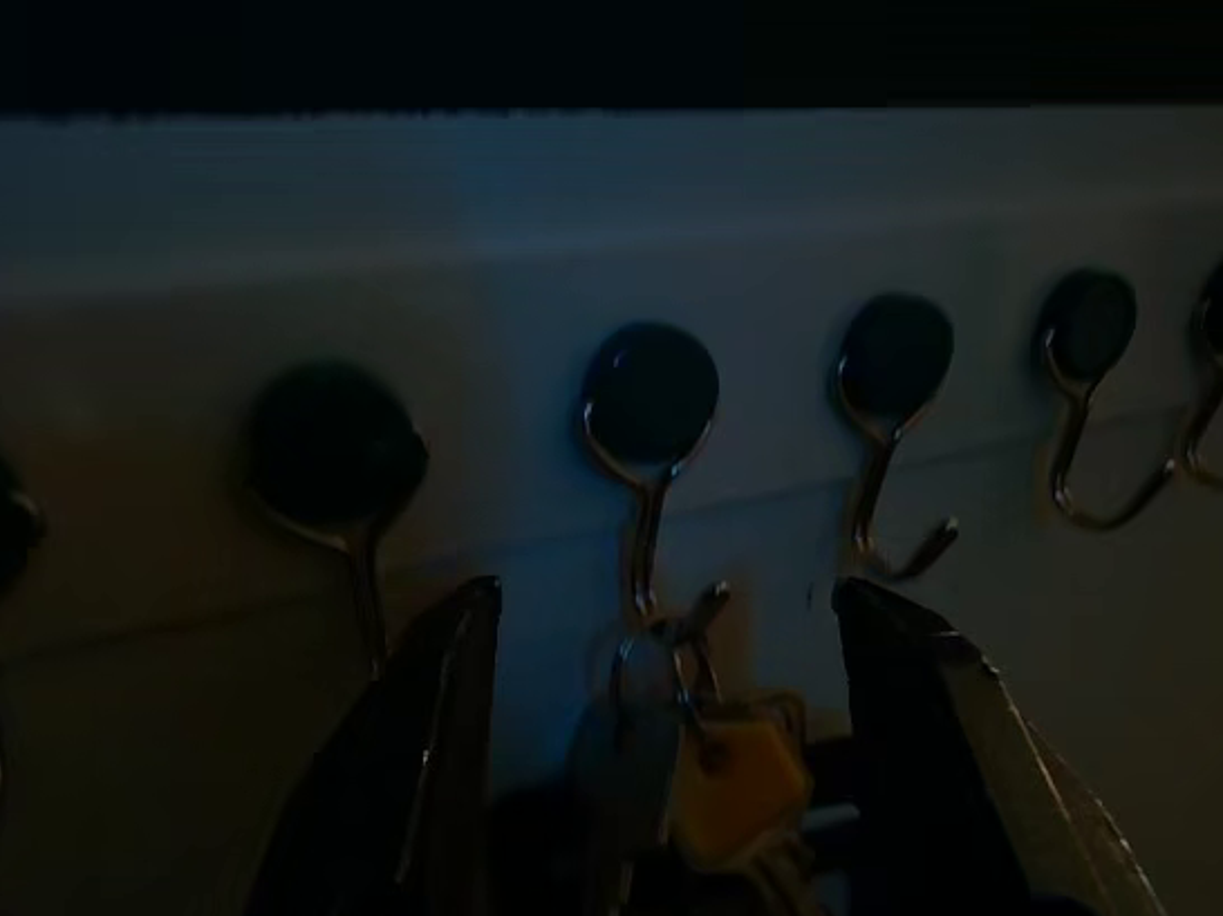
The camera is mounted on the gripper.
the orange-tagged key at (742, 787)_width = 1.9 centimeters
far object the hook at (1089, 310) vs the orange-tagged key at (742, 787) = the hook
line length the hook at (1089, 310) to the orange-tagged key at (742, 787) = 10.1 centimeters
